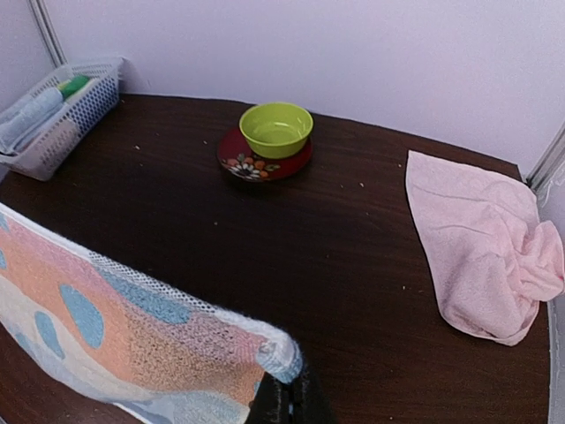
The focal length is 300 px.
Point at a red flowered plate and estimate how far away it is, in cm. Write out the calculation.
Pixel: (236, 156)
Opposite edges: (217, 150), (304, 164)
Apparent span = √((304 − 217)² + (164 − 150)²) = 88 px
True span ≈ 14.3 cm
Depth = focal length × true span ÷ apparent span = 300 × 14.3 ÷ 88 = 48.8 cm
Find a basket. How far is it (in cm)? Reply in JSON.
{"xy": [56, 139], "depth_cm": 44.4}
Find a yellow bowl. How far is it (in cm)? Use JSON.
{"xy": [275, 128], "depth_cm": 49.4}
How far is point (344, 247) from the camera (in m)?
0.386
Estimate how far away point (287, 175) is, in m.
0.444
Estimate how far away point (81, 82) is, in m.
0.567
